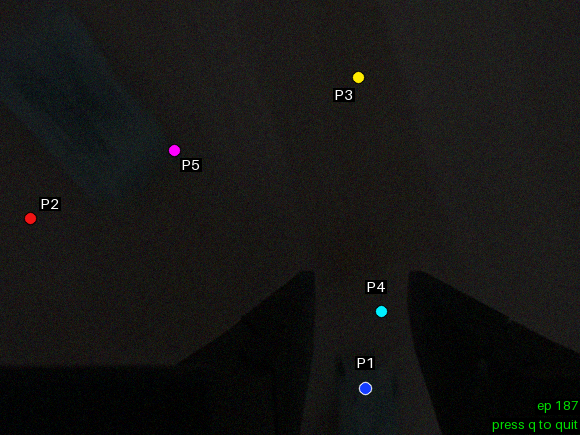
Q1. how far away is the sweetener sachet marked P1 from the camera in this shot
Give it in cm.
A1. 13.0 cm from the camera.

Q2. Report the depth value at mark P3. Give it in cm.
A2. Mark P3 sits about 13.3 cm away.

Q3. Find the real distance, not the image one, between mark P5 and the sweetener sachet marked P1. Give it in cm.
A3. Roughly 10.0 cm in a straight line.

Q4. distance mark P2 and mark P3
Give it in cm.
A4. Just about 11.1 cm.

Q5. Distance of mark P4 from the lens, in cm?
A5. It's about 13.4 cm away.

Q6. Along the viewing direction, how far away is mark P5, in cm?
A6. About 12.6 cm from the camera.

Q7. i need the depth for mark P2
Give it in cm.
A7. Around 12.2 cm.

